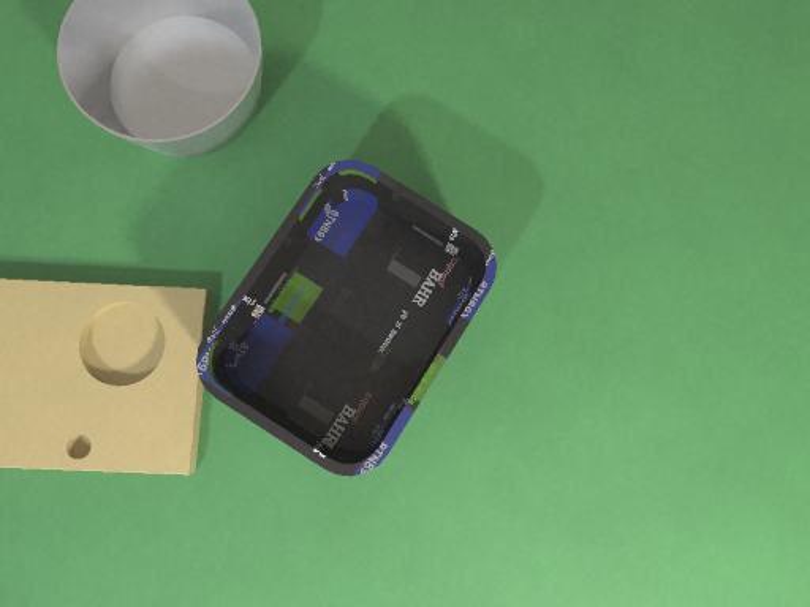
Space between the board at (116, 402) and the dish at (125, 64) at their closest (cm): 6.9 centimetres
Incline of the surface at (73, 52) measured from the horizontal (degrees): 79 deg
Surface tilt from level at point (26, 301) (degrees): 0 deg
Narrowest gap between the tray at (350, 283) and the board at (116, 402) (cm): 1.1 centimetres
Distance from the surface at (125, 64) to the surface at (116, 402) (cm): 18.2 centimetres
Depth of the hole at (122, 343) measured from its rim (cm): 0.6 centimetres
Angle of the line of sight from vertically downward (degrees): 8 deg
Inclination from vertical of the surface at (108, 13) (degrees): 13 deg
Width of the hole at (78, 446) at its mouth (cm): 1.2 centimetres
